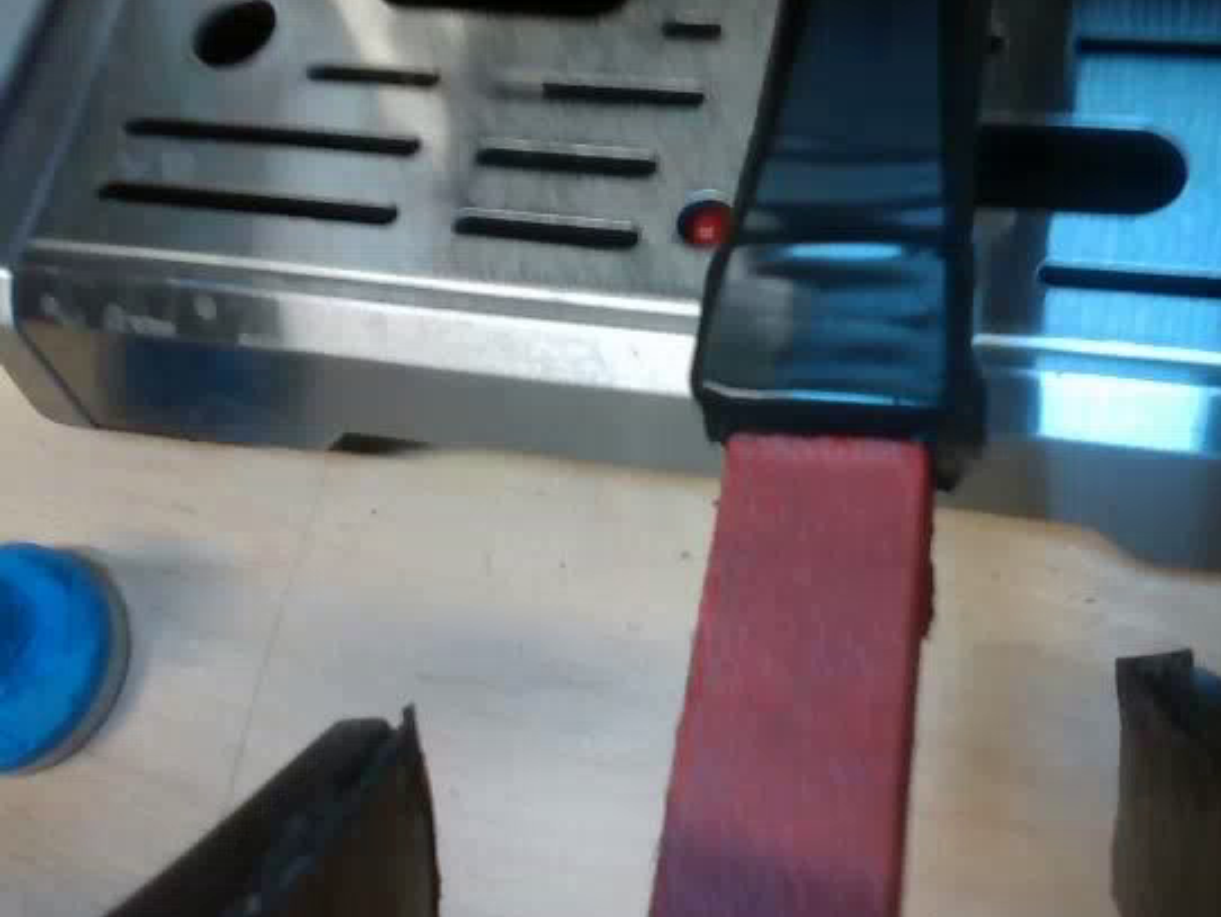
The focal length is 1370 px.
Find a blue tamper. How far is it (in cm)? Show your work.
Location: (43, 654)
Opposite edges: (65, 548), (65, 755)
Apparent size = 755 - 548 = 207 px
Physical size ~ 4.6 cm
Depth = focal length * physical size / apparent size = 1370 * 4.6 / 207 = 30.4 cm
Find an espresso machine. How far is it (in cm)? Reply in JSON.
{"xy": [449, 348], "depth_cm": 26.0}
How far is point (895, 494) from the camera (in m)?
0.124
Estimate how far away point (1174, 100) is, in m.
0.247
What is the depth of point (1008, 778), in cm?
26.5
